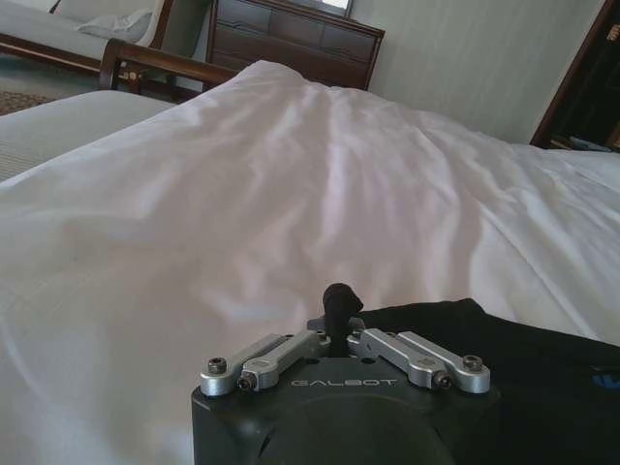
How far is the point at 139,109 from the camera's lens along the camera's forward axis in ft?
3.75

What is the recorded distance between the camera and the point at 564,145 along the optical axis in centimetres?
206.8

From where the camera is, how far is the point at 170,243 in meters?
0.26

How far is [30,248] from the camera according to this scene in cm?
20.2

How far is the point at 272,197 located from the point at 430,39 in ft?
10.31

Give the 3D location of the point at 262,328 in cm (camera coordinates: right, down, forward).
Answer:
(-3.0, 5.5, 23.4)

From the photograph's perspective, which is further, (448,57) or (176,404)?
(448,57)

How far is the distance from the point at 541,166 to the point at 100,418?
1202 mm

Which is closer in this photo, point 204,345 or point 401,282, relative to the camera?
point 204,345

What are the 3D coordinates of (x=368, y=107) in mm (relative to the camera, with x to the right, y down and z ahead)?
(154, -354, 1030)

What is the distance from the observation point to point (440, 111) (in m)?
3.21

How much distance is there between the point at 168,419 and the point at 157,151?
0.27 m

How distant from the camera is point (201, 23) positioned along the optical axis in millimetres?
2755

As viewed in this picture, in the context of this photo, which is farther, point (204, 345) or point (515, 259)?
point (515, 259)

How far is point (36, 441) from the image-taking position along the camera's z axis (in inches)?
5.44

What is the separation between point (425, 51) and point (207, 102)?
2.91 meters

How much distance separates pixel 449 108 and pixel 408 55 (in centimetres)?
55.6

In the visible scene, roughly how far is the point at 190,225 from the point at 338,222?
156mm

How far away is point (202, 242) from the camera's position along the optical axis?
28.4 centimetres

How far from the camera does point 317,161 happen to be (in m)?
0.53

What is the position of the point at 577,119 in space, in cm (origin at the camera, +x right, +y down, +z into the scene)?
(211.2, -94.2, 301.1)

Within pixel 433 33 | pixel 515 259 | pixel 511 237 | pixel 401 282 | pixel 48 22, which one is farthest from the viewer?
pixel 433 33

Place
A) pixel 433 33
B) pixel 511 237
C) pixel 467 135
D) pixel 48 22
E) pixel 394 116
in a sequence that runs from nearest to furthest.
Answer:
1. pixel 511 237
2. pixel 394 116
3. pixel 467 135
4. pixel 48 22
5. pixel 433 33
